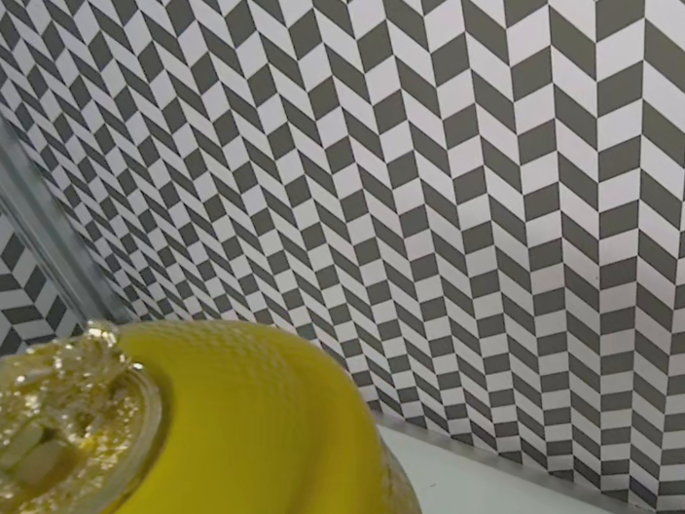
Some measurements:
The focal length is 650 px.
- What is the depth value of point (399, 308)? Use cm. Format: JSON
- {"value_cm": 52.3}
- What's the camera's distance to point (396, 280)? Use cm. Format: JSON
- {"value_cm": 50.2}
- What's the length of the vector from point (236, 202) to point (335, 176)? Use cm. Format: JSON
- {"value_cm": 12.5}
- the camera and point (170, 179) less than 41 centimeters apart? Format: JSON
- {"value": false}
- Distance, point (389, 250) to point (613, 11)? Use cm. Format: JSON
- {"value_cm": 25.2}
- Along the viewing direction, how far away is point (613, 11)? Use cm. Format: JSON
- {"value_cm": 26.8}
